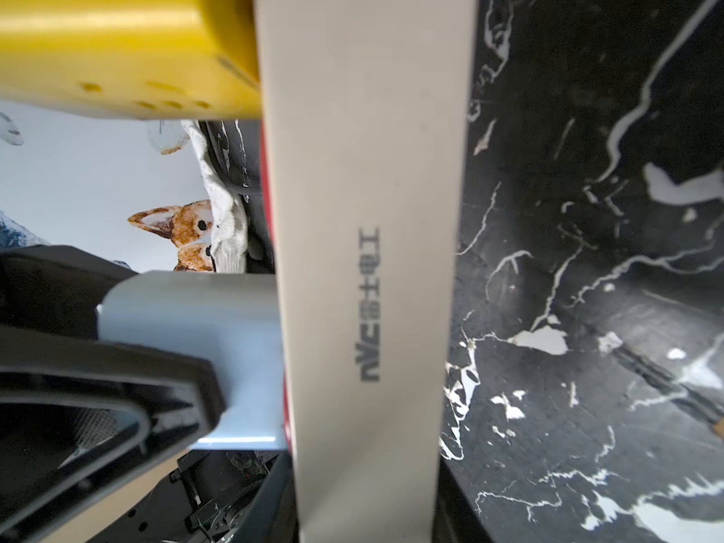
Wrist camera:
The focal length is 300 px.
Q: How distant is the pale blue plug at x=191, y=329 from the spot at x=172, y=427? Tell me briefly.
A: Looks like 2 cm.
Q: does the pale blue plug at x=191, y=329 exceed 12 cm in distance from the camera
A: No.
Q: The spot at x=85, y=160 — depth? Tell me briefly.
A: Close to 37 cm.
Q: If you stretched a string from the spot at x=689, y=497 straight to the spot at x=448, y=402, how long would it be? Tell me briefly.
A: Around 9 cm, point to point.
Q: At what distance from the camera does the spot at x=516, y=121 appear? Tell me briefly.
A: 9 cm or so.
